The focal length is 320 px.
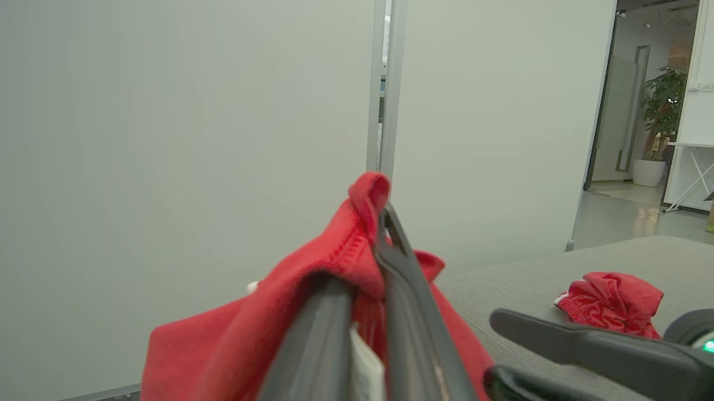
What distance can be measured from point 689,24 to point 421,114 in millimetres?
5552

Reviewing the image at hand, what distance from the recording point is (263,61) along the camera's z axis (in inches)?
25.50

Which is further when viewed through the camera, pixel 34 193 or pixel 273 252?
pixel 273 252

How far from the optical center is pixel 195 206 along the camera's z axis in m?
0.655

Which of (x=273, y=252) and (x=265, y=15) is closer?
(x=265, y=15)

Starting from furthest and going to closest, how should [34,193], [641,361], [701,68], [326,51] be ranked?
[701,68] > [326,51] > [34,193] > [641,361]

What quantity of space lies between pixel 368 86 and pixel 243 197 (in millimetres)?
402

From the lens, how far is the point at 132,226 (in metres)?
0.609

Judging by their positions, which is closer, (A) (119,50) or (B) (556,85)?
(A) (119,50)

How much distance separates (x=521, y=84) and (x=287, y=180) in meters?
0.810

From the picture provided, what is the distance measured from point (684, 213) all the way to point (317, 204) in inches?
170.78

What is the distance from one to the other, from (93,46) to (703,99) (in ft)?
15.200

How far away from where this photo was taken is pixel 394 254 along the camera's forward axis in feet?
0.268

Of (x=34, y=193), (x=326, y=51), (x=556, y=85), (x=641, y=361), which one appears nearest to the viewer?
(x=641, y=361)

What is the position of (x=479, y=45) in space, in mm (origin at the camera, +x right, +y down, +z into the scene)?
(353, -449, 881)

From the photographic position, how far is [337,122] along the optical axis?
0.755 metres

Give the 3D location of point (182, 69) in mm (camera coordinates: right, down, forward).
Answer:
(-333, -252, 586)

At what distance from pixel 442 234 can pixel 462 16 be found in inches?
24.93

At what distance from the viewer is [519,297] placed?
586 millimetres

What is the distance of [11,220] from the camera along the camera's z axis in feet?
1.700

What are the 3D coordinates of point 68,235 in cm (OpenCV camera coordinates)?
(-53.6, 6.5, 56.3)

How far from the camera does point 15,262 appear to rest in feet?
1.752

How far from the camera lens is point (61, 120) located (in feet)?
1.704
